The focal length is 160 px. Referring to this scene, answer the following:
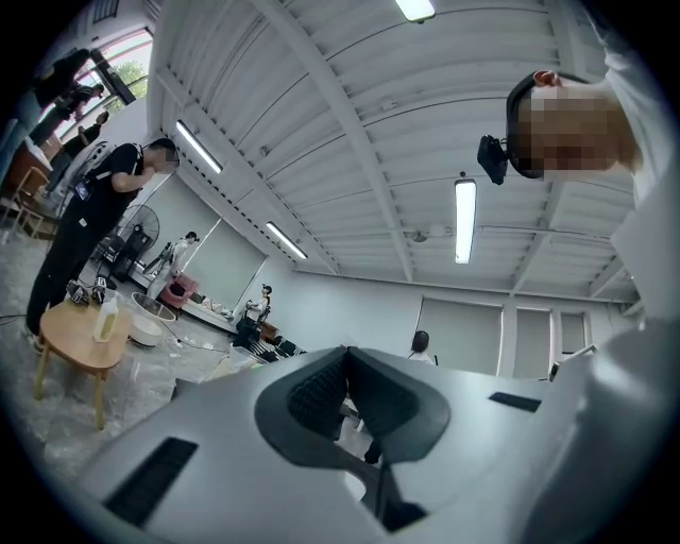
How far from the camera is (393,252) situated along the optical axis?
2816 millimetres

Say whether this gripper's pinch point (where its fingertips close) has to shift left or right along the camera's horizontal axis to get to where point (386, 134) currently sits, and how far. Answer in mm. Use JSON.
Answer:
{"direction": "right", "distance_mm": 406}

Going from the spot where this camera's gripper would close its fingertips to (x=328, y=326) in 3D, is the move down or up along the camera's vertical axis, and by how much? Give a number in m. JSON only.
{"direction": "down", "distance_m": 1.241}

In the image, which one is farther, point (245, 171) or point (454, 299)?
point (454, 299)

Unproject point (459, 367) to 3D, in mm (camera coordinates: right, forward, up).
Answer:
(1969, 2125, -1643)

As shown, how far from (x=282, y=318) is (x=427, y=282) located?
384.5 cm

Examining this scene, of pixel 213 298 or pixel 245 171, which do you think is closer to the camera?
pixel 245 171

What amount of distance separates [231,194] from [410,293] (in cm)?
464.4

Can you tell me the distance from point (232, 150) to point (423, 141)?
2694 millimetres

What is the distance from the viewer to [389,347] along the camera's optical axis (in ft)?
9.136

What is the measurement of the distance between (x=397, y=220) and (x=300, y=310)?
11.009 feet

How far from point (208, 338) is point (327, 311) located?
8.782 ft

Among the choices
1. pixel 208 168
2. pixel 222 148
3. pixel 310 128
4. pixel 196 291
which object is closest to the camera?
pixel 310 128

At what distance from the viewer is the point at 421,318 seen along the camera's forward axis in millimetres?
2871

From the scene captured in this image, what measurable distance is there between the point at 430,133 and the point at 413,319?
9.468ft

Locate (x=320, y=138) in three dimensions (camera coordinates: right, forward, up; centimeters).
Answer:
(-25.9, 150.7, 149.4)

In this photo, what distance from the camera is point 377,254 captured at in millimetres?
3066

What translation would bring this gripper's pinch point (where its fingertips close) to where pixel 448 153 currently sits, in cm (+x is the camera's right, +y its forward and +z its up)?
(98.8, 104.2, 115.9)

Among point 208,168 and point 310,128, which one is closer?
point 310,128

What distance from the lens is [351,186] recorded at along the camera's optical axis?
1.960m

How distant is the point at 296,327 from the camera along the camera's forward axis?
3.926 metres

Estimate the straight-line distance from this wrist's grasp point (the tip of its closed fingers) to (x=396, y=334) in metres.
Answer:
3.163

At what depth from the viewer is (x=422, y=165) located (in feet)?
4.504

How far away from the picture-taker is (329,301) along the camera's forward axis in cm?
393.6

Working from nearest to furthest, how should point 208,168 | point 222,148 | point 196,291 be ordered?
1. point 222,148
2. point 208,168
3. point 196,291

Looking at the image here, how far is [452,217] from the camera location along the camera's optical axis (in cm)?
172.5

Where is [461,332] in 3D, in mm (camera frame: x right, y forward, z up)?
(2128, 2402, -1111)
